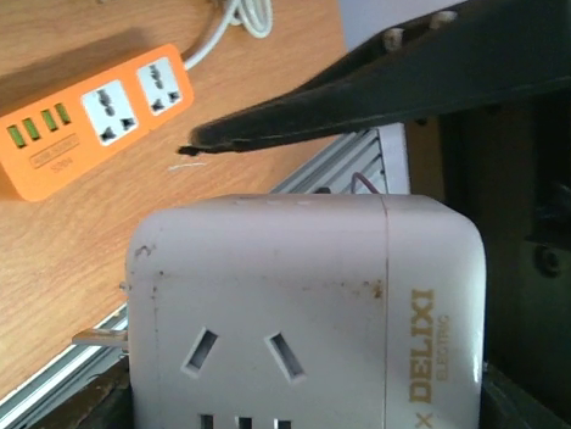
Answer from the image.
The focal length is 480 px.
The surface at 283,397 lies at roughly 2.8 in from the camera.
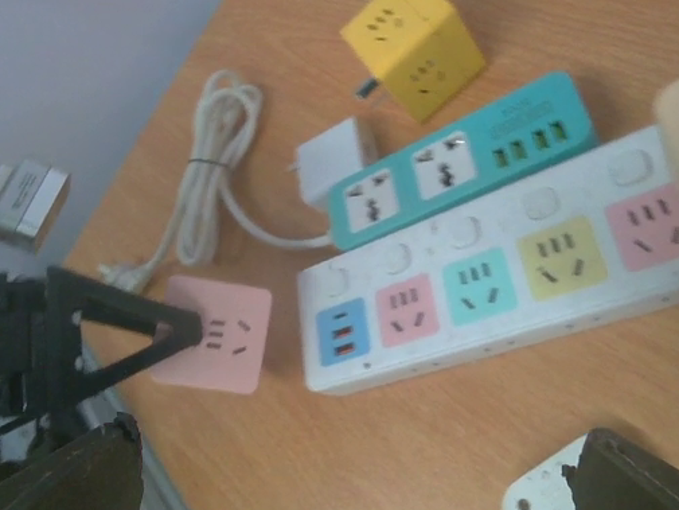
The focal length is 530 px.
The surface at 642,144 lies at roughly 9.5 in from the camera.
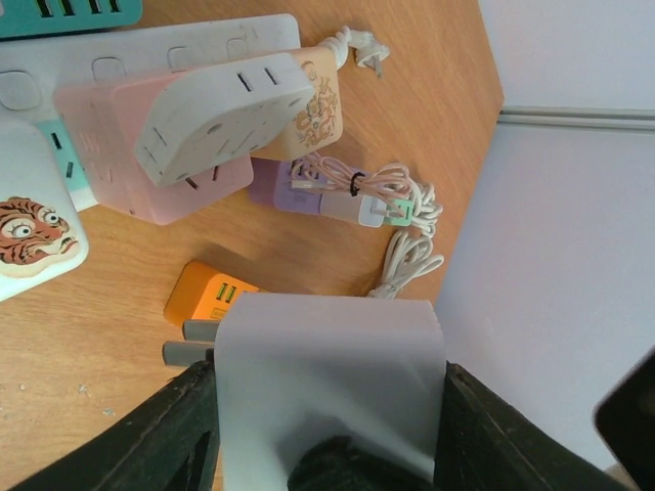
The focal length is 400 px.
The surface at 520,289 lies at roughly 27.5 in from the camera.
